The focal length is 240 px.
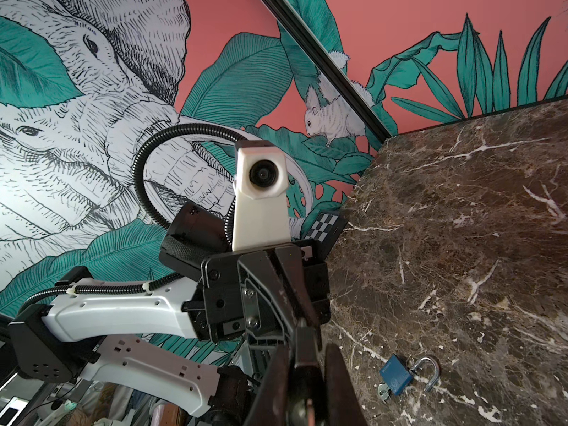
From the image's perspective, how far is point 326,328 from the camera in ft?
1.653

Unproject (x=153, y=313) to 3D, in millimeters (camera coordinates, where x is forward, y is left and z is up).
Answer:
(300, 155, -115)

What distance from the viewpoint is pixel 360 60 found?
655mm

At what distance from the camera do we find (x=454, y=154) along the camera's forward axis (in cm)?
49.2

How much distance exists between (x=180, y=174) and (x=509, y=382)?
0.737 m

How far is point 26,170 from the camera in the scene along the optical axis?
591 millimetres

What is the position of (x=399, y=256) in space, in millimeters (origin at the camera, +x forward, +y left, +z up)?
(454, -232, -81)

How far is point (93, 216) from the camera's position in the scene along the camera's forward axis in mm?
636

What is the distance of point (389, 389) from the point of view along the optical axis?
0.326 m

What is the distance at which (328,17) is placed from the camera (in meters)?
0.629

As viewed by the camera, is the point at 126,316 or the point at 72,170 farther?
the point at 72,170

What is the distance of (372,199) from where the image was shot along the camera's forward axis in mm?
642

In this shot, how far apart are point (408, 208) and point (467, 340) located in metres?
0.283

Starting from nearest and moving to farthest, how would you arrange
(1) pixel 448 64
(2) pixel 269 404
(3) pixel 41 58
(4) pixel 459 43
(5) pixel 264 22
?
(2) pixel 269 404 → (4) pixel 459 43 → (1) pixel 448 64 → (3) pixel 41 58 → (5) pixel 264 22

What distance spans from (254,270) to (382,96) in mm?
722

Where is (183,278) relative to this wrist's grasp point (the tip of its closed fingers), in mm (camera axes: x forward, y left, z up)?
(234, 138, -28)

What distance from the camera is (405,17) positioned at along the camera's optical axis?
49.0cm

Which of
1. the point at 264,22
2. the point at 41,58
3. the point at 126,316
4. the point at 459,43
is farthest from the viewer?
the point at 264,22

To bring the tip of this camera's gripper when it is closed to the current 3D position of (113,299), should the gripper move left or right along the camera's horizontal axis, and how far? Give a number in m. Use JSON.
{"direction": "left", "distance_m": 0.221}

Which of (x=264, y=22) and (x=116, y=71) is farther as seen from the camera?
(x=264, y=22)

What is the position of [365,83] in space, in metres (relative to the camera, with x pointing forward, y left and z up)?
(0.707, -0.248, 0.360)

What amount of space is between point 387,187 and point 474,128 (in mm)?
217

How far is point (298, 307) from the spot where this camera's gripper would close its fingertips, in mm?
41

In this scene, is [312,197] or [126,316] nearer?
[126,316]

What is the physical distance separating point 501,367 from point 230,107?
0.742 meters

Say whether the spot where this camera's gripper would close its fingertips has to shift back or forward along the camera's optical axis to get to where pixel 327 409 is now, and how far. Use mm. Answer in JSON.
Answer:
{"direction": "back", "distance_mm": 34}

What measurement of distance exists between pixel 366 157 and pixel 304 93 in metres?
0.291
